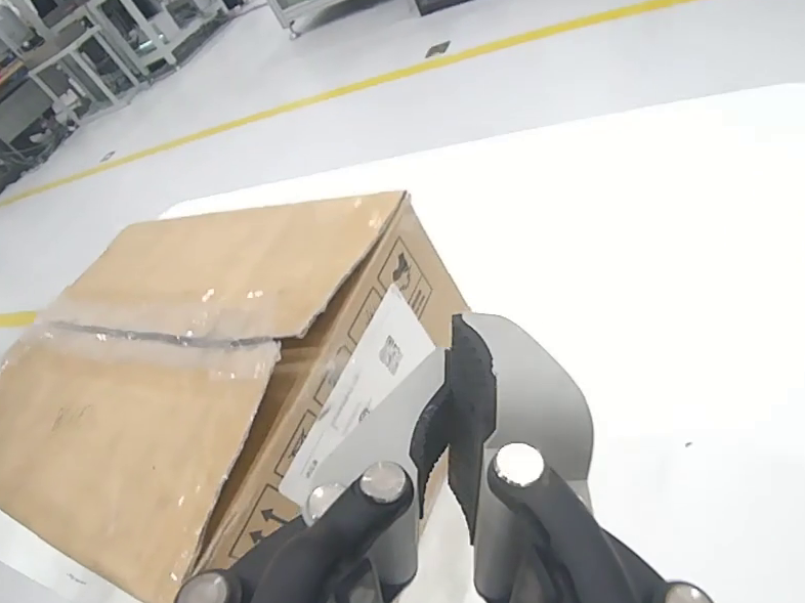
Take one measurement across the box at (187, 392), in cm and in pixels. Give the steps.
Physical size ≈ 25.3 cm
Edge pixels: (54, 545), (360, 196)
Size in the image = √((360 − 54)² + (545 − 196)²) = 464 px
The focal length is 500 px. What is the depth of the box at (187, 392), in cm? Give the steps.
Depth = focal length × physical size / size in the image = 500 × 25.3 / 464 = 27.3 cm
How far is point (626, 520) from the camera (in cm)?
30.0
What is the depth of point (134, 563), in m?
0.217
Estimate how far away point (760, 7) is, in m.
1.597
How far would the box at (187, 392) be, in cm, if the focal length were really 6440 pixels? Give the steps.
Depth = focal length × physical size / size in the image = 6440 × 25.3 / 464 = 351.1 cm
